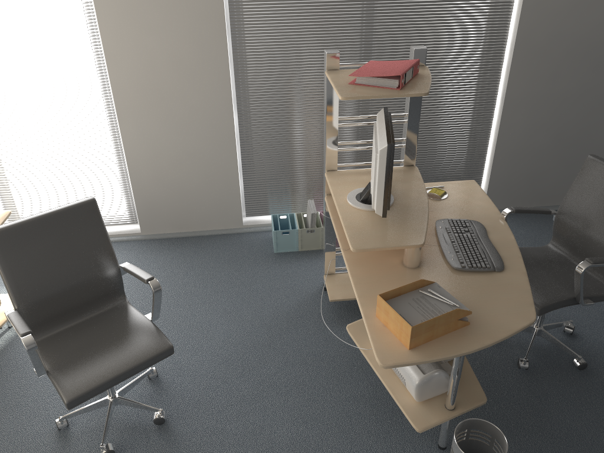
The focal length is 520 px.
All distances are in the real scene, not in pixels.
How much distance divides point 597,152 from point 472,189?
174 cm

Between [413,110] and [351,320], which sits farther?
[351,320]

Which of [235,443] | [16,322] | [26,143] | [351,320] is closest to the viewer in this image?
[16,322]

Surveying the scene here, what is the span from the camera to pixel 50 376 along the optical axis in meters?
2.20

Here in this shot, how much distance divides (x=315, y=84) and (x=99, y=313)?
214 cm

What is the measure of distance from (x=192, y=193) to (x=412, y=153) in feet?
5.74

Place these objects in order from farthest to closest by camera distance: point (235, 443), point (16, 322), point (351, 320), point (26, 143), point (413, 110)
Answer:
1. point (26, 143)
2. point (351, 320)
3. point (413, 110)
4. point (235, 443)
5. point (16, 322)

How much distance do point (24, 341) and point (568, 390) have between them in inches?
104

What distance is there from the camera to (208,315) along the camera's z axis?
3.33m

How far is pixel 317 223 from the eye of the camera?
412cm

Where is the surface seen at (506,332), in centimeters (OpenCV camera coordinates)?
(82, 43, 210)

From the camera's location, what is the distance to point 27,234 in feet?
7.59

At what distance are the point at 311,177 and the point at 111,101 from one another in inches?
61.0

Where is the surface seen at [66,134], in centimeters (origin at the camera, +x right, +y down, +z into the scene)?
(-167, -66, 371)

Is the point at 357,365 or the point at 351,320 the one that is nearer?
the point at 357,365

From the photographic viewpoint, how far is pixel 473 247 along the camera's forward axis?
259 cm

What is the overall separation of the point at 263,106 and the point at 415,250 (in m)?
1.84

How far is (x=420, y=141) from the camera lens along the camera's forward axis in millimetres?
4060

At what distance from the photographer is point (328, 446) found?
98.5 inches

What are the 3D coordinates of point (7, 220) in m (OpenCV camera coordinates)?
(-2.25, -0.05, 4.00)

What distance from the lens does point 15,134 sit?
367 centimetres

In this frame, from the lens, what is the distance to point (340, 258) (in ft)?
12.7

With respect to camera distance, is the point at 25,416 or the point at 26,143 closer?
the point at 25,416
